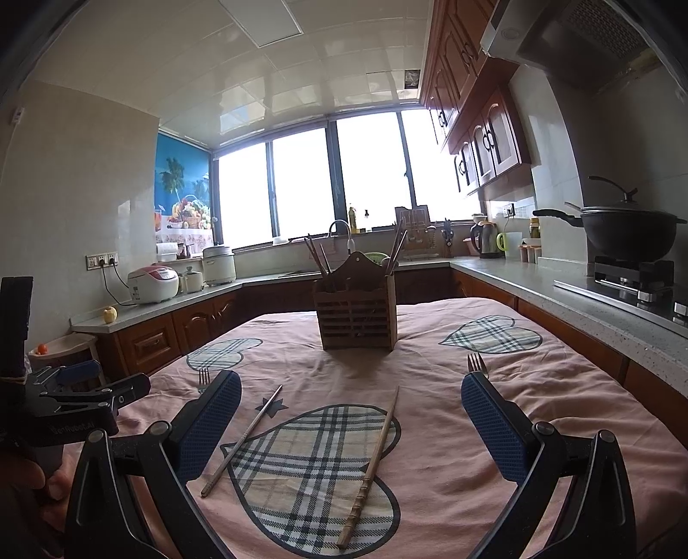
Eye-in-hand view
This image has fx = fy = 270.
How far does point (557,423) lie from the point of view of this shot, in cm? 17.2
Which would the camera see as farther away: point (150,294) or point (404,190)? point (404,190)
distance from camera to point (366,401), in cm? 29.9
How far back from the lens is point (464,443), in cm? 20.0
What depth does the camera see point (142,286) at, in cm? 109.3
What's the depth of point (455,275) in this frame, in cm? 134.9
